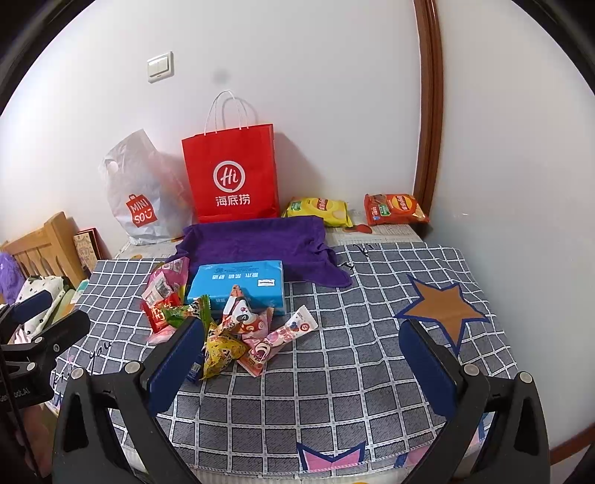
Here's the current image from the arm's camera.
Seen from the camera, the spot at pixel (x=337, y=266) lies at a depth of 18 inches.
Between the spot at pixel (x=190, y=293) and the spot at pixel (x=358, y=214), the object deeper in the scene is the spot at pixel (x=358, y=214).
The range from the camera to the spot at pixel (x=288, y=219) is 23 inches.
